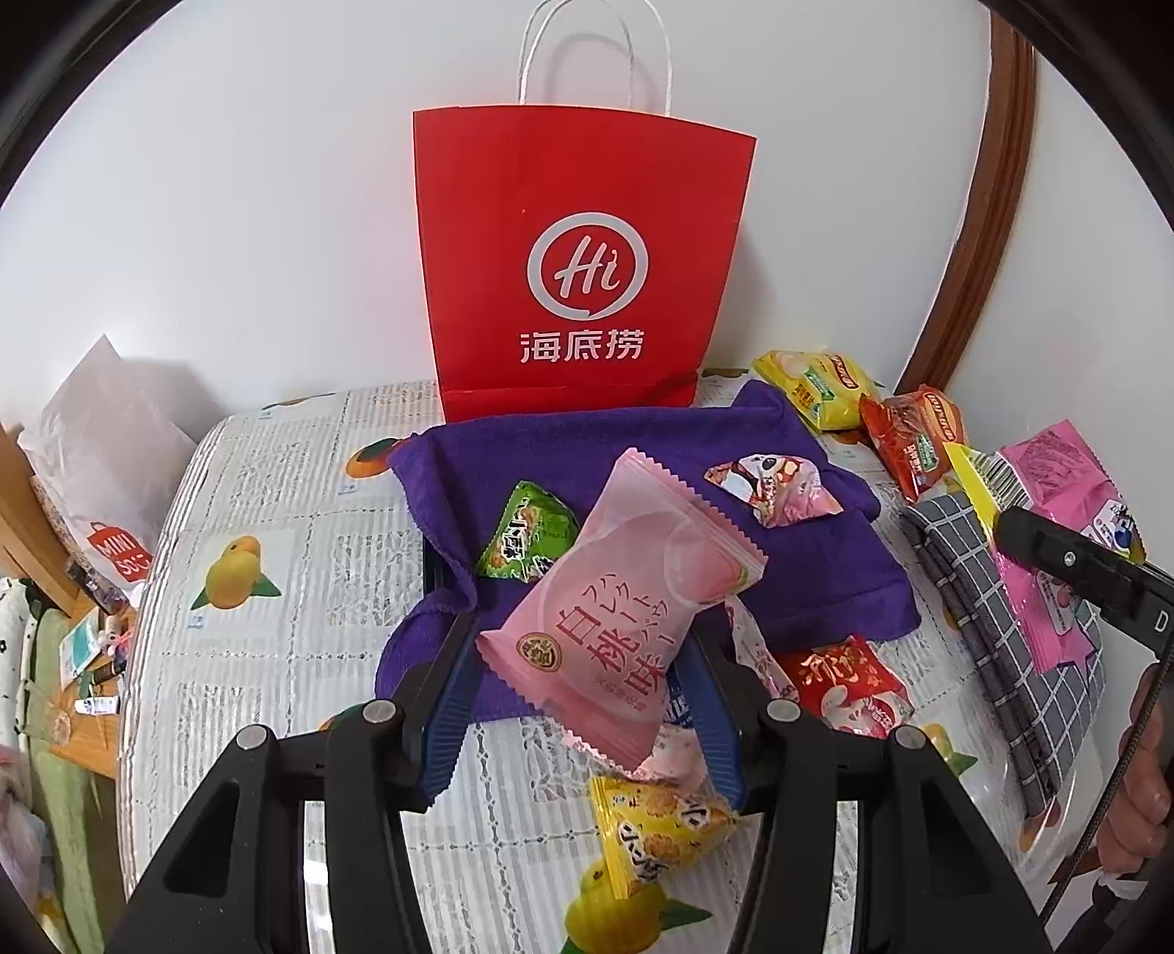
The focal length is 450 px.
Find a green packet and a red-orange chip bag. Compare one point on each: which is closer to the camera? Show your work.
Green packet: at (536, 528), depth ≈ 27.0 cm
Red-orange chip bag: at (910, 428), depth ≈ 37.9 cm
Compare the depths: 27.0 < 37.9
Closer: green packet
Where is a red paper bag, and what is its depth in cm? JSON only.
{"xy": [577, 233], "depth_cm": 25.8}
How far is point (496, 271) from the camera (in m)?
0.271
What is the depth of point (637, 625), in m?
0.108
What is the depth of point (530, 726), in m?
0.235
